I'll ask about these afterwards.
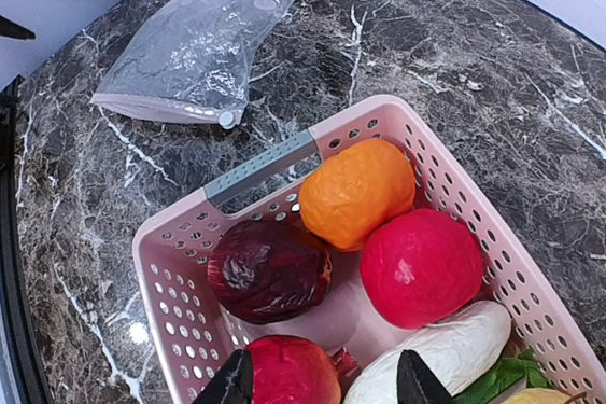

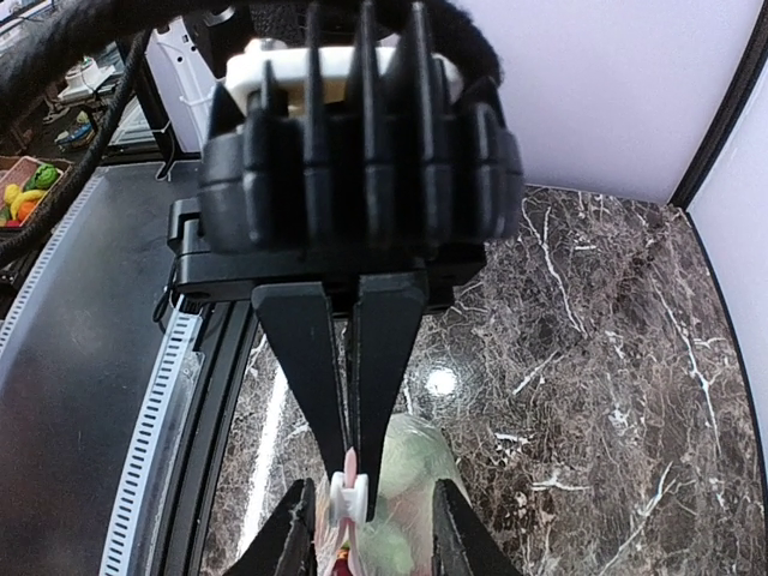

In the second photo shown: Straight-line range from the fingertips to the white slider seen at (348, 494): 2 cm.
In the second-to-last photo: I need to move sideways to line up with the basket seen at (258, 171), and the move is 4 cm left.
